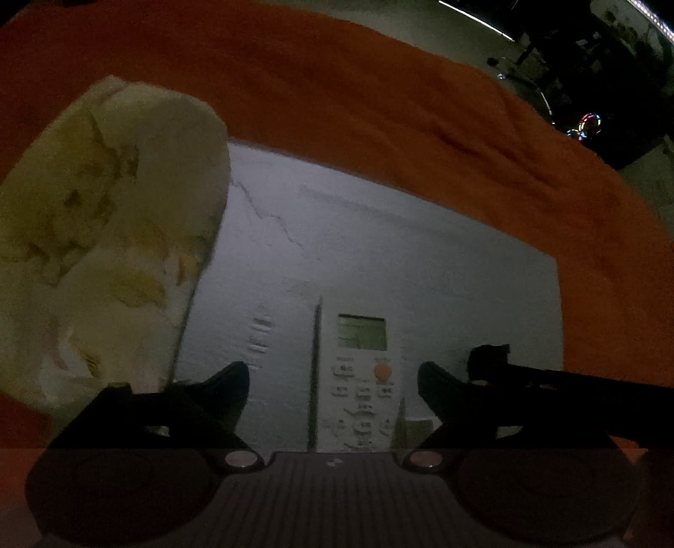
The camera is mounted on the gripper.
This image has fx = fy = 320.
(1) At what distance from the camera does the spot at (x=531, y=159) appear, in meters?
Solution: 0.321 meters or so.
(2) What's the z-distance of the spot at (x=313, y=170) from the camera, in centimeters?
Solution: Its depth is about 19.8 centimeters.
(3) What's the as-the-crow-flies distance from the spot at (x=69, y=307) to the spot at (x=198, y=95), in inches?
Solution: Somewhere around 9.6 inches.
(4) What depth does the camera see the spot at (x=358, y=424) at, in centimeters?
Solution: 14.3 centimeters or so.
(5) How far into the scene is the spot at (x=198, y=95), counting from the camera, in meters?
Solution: About 0.234 meters from the camera.
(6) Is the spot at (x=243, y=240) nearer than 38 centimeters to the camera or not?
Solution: yes
